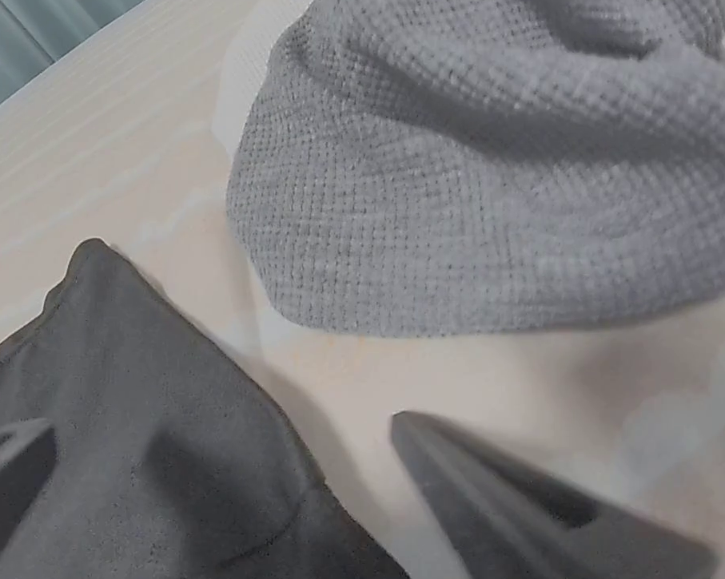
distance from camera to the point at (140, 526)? 9.6 centimeters
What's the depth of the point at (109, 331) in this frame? 13.9 centimeters
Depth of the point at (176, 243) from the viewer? 16.7 centimeters
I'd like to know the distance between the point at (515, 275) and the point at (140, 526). 11.3 centimeters
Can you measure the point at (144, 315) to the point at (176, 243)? 4.2 centimeters
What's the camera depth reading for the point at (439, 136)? 10.0 centimeters
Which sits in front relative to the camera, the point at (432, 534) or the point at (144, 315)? The point at (432, 534)
